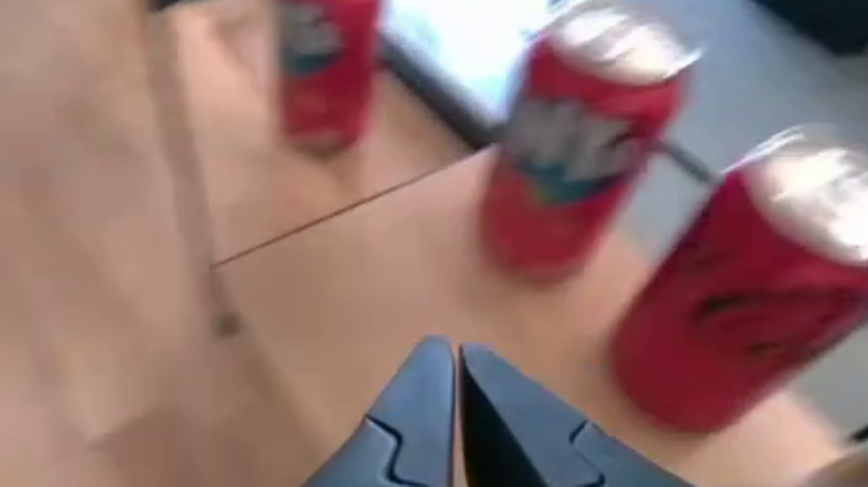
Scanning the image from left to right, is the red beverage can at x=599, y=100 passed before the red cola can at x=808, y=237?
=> yes
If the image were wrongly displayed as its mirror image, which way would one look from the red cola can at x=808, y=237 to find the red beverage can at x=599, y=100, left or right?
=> right
